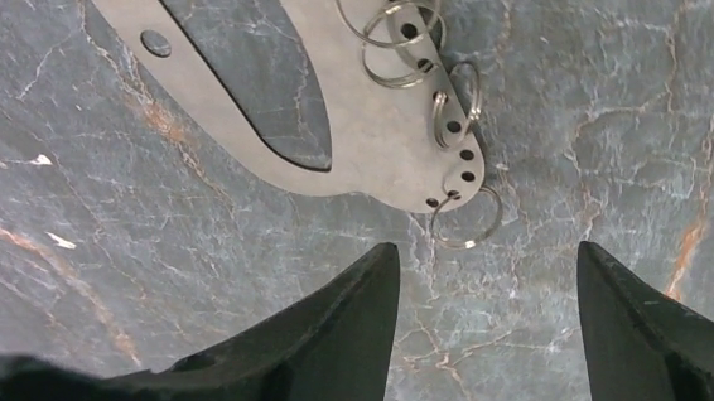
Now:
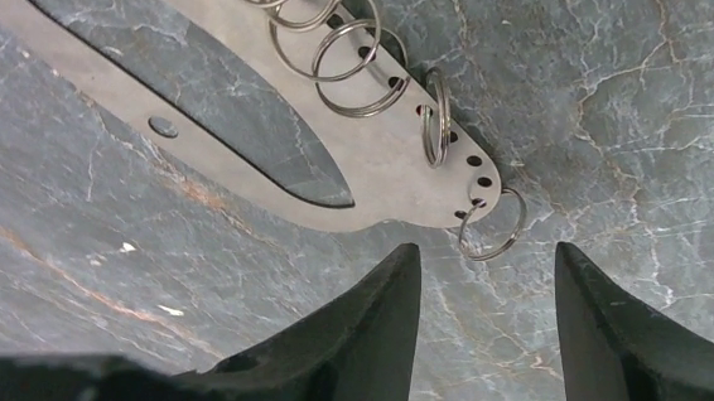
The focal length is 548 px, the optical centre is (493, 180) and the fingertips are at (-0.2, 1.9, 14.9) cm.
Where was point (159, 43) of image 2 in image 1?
out of view
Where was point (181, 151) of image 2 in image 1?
[163, 73]
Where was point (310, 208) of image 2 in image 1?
[282, 164]
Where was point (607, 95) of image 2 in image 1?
[604, 125]
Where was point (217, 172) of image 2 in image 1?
[195, 104]
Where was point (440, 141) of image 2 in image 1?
[446, 129]
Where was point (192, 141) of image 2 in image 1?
[182, 66]
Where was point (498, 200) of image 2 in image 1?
[472, 196]
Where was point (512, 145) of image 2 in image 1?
[505, 149]
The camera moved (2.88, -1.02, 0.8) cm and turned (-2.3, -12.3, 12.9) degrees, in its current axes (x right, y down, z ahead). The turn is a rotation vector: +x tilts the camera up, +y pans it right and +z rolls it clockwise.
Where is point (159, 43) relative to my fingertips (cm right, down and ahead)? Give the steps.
In image 1: out of view, so can't triangulate
Depth: about 13.3 cm
Right of the camera = (x - centre x) * depth / focal length = (159 - 493) * 13.3 / 548 = -8.1 cm
Down from the camera = (y - centre y) * depth / focal length = (43 - 180) * 13.3 / 548 = -3.3 cm
From the fingertips = (right, down, depth) - fingertips = (-8.1, -3.3, 13.3) - (-0.2, 1.9, 14.9) = (-7.9, -5.2, -1.6) cm
Between the fingers? no
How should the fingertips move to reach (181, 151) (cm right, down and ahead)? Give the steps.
In image 1: (163, 73)
Lens distortion: small
Corrected for the turn = (163, 73) rotated by (2.3, 12.3, -12.9) degrees = (289, 119)
Shift in x = 289 - 181 = 108 px
Pixels from centre = 289 - 493 = -204 px
Depth = (focal length * move right - pixels from centre * move ahead) / shift = (548 * 2.88 - (-204) * 0.8) / 108 = (1578.24 - (-163.2)) / 108 = 1741.44 / 108 = 16.1 cm
Right of the camera = (x - centre x) * depth / focal length = (181 - 493) * 16.1 / 548 = -9.2 cm
Down from the camera = (y - centre y) * depth / focal length = (151 - 180) * 16.1 / 548 = -0.9 cm
From the fingertips = (right, down, depth) - fingertips = (-9.2, -0.9, 16.1) - (-0.2, 1.9, 14.9) = (-9.0, -2.8, 1.2) cm
Between the fingers? no
